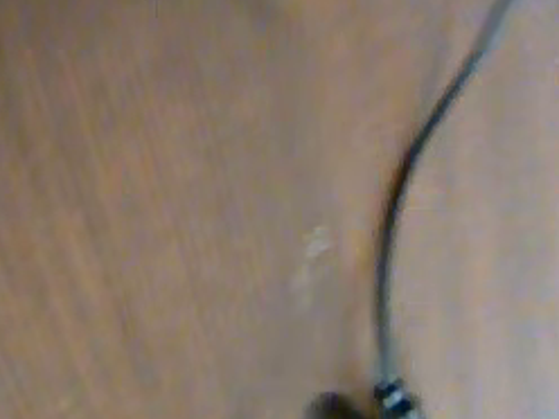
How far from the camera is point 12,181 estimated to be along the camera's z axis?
13.5 centimetres

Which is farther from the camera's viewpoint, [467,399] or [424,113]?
[467,399]

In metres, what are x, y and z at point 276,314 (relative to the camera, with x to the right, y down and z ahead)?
(-0.002, 0.027, 0.197)

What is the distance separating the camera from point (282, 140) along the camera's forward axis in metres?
0.19

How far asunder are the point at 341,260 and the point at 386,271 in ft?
0.07

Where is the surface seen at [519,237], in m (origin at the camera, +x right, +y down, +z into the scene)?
(0.083, 0.009, 0.284)

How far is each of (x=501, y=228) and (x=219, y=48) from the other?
0.474 feet

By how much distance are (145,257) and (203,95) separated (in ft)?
0.13

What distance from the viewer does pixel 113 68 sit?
0.486ft

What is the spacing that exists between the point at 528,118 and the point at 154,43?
16.4 centimetres

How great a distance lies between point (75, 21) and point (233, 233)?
0.07 m

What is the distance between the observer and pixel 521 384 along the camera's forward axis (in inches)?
11.99

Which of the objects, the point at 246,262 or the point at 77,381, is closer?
the point at 77,381

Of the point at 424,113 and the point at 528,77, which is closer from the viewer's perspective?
the point at 424,113

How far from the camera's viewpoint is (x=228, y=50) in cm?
17.0

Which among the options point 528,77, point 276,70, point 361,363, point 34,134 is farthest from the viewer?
point 528,77

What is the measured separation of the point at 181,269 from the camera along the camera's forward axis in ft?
0.56

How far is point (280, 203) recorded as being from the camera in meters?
0.19

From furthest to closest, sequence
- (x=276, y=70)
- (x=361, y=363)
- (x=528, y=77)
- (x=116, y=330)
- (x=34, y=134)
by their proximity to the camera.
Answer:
(x=528, y=77) → (x=361, y=363) → (x=276, y=70) → (x=116, y=330) → (x=34, y=134)

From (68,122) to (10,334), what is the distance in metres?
0.04

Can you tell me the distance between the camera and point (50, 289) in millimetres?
146

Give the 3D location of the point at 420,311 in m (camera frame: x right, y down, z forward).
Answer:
(0.042, 0.032, 0.247)

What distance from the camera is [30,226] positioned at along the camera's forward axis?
14.0cm
